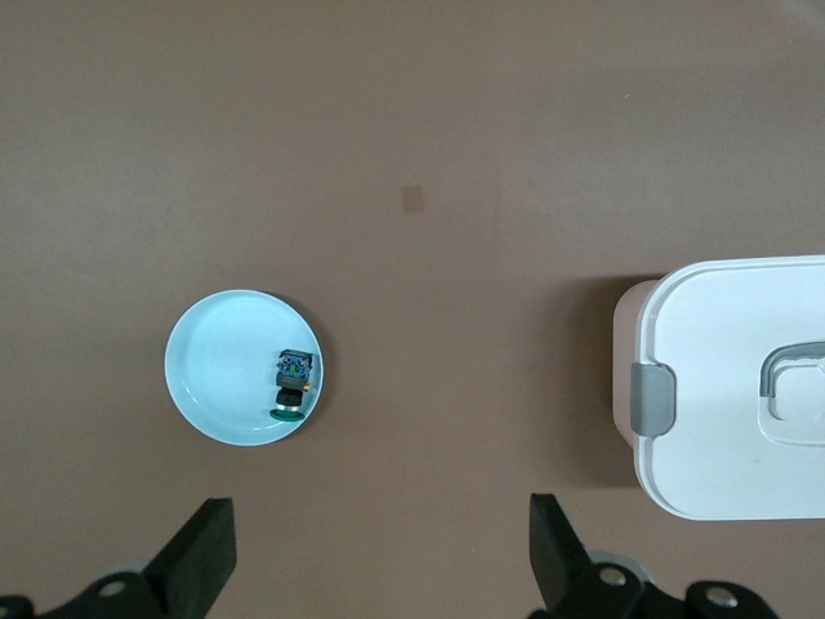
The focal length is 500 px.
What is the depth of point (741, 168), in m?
0.559
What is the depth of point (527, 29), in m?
0.544
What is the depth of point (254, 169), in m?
0.565
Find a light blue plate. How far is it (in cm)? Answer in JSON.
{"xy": [224, 347], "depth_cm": 58.8}
